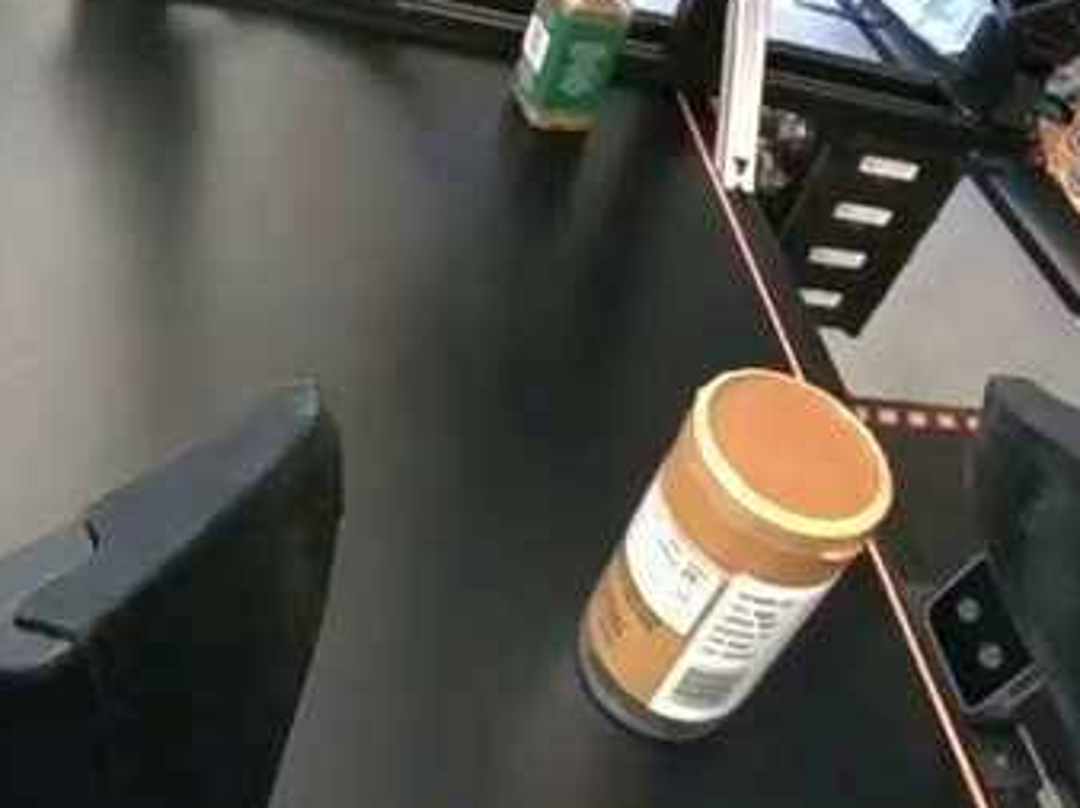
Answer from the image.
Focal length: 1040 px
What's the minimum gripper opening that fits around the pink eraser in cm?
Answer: This image doesn't seem to have a pink eraser in it.
I'm wondering whether the tan-topped jar is less wide than 10 cm. (yes/no)
Answer: yes
